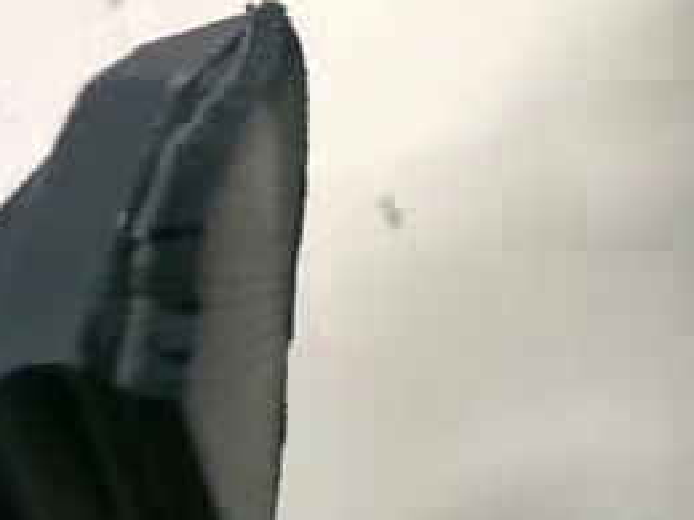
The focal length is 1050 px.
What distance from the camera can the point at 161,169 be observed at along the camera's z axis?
0.066m

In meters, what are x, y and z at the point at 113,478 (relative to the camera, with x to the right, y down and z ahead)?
(-0.013, 0.012, 0.064)

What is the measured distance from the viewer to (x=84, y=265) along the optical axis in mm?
62

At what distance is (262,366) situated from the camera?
76 mm

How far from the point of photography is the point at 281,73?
0.085 m

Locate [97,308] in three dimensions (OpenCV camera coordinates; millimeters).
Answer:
(-13, 2, 60)

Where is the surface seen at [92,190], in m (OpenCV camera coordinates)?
(-0.015, -0.004, 0.065)

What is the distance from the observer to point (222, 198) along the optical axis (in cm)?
6.8

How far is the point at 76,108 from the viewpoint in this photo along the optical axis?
72mm

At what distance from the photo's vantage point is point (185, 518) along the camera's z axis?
0.067m

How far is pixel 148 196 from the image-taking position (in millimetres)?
65

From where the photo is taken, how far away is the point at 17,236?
64mm
